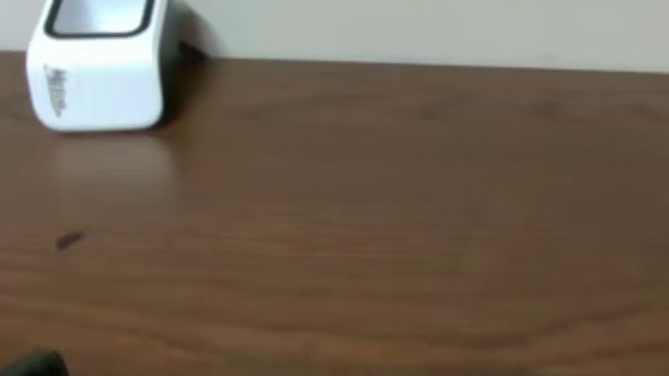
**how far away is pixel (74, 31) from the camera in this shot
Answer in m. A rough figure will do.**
0.52 meters.

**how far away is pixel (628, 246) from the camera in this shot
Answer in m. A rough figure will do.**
0.38 meters.

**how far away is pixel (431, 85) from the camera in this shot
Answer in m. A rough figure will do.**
0.57 meters.

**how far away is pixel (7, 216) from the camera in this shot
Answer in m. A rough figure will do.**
0.44 meters.

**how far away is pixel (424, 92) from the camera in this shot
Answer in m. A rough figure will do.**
0.56 meters.

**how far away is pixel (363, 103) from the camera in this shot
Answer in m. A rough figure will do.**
0.55 meters.

